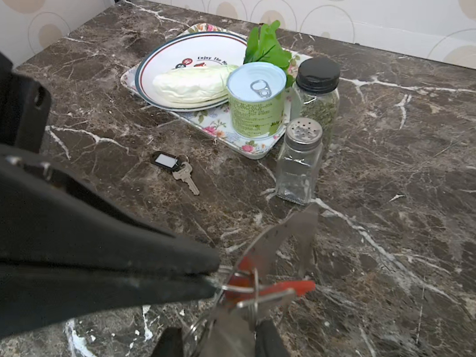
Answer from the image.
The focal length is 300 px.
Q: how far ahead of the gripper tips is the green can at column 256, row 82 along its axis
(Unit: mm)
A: About 319 mm.
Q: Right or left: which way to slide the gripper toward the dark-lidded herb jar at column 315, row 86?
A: Right, that's it.
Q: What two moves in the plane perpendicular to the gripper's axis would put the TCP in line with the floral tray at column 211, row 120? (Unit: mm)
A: Aligning the claw with the floral tray at column 211, row 120 in the end effector's frame takes 6 mm to the left and 47 mm down.
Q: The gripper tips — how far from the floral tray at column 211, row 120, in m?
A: Roughly 0.358 m.
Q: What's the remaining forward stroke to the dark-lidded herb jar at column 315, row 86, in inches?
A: About 9.5 in, forward only.
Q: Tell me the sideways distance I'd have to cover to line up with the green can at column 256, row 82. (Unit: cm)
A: That's 5.1 cm to the right.
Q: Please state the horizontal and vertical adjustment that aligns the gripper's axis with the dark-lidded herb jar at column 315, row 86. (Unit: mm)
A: You'd move 100 mm to the right and 22 mm up.
